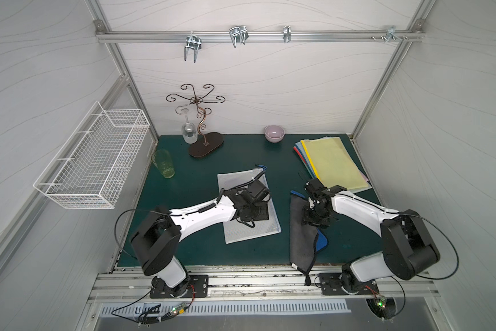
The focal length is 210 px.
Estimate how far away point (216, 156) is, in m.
1.164
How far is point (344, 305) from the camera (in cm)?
71.6
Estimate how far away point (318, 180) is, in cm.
75.7
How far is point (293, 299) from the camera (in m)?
0.730
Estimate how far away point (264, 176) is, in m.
1.055
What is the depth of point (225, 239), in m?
0.858
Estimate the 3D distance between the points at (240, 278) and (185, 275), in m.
0.229
